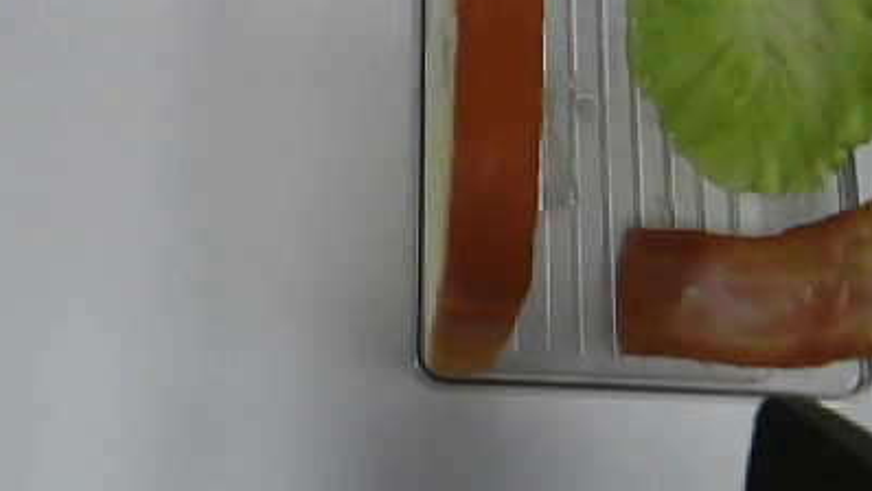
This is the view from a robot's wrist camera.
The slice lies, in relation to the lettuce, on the left side of it in the image.
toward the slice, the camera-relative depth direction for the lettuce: closer
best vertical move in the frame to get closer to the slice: up
